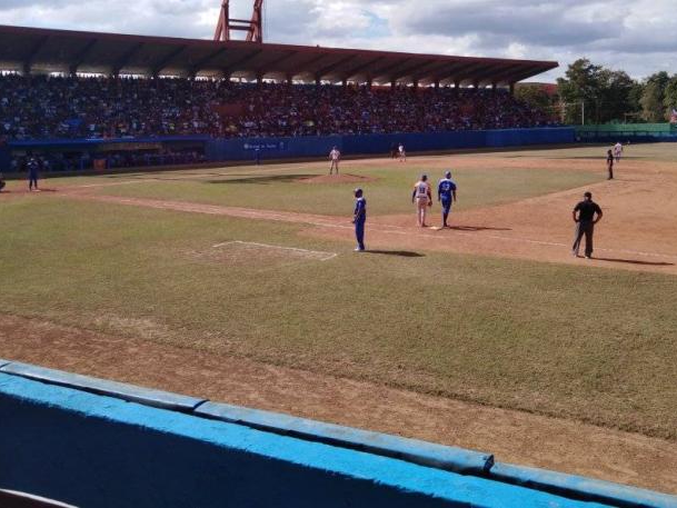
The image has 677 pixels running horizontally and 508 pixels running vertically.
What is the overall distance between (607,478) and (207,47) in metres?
54.6

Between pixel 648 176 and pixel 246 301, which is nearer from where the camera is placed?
pixel 246 301

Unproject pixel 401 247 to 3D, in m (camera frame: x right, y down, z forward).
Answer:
(1.75, -0.18, 19.03)

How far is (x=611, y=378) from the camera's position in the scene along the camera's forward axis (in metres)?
9.42

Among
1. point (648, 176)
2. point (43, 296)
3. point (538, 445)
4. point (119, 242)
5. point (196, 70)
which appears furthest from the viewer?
point (196, 70)

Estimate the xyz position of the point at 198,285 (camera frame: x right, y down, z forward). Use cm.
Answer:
(-303, 67, 1484)

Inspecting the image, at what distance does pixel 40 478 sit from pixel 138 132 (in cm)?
5211

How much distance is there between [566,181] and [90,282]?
28.7 metres

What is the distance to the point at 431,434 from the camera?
791 cm

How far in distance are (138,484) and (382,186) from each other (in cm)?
3227

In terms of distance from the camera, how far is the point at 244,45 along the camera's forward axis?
189 ft

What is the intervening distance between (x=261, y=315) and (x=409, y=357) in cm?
336

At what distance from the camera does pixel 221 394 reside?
29.8 feet

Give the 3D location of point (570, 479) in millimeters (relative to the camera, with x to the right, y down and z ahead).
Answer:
(1194, 1160, 3539)

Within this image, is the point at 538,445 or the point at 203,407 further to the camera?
the point at 538,445

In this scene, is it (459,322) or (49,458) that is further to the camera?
(459,322)

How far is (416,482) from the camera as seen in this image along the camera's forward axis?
337cm

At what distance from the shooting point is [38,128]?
164 feet

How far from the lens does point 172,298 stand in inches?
543

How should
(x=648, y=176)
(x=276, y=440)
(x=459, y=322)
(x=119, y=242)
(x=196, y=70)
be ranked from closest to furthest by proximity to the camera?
(x=276, y=440)
(x=459, y=322)
(x=119, y=242)
(x=648, y=176)
(x=196, y=70)

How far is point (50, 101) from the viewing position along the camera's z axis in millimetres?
52821

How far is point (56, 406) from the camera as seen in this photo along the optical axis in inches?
167

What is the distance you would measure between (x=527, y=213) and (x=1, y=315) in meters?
18.8
